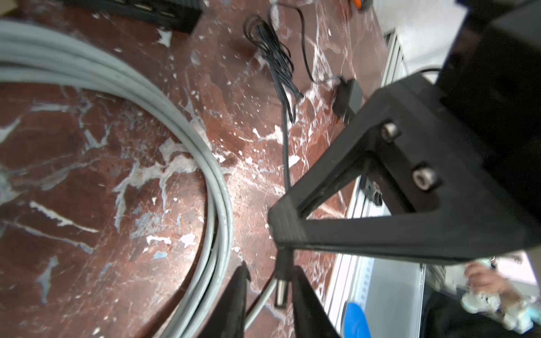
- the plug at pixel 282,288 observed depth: 0.083m.
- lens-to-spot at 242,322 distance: 0.078m.
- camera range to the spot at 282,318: 0.212m.
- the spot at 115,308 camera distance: 0.118m.
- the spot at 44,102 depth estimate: 0.101m.
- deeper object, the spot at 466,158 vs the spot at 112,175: The spot at 112,175.
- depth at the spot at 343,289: 0.295m.
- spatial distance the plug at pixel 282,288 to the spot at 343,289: 0.271m.
